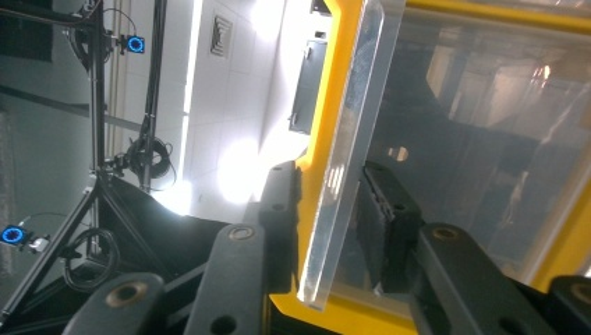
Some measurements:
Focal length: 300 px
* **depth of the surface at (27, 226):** 4.5 ft.
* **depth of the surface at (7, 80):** 7.3 ft.
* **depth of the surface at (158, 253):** 4.8 ft.
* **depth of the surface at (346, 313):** 0.4 ft.
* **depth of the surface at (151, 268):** 4.8 ft.
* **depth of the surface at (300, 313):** 0.4 ft.
